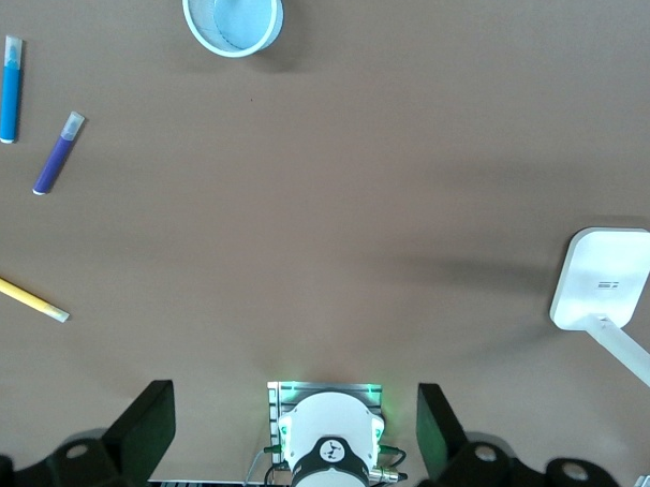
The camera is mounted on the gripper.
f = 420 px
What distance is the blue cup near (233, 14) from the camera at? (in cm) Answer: 47.7 cm
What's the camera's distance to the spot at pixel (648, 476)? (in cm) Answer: 79.5 cm
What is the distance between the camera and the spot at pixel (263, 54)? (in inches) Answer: 19.6 in
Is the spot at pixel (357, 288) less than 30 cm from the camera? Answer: No
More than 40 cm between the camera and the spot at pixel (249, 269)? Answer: Yes
